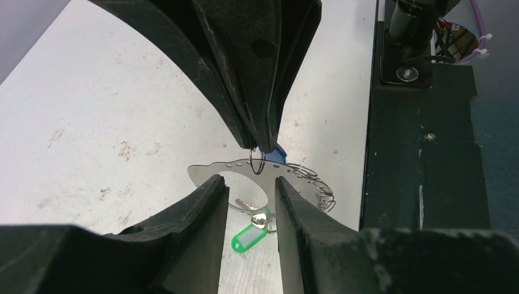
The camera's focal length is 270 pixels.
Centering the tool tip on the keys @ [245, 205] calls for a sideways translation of 1.3 cm to the left.
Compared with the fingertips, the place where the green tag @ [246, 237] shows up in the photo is lower.
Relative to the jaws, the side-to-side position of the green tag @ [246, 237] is 1.0 cm to the left.
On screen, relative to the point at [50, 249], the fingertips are higher.
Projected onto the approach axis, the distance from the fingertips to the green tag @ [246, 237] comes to 4.1 cm.
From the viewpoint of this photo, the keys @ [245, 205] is 34.3 cm away.
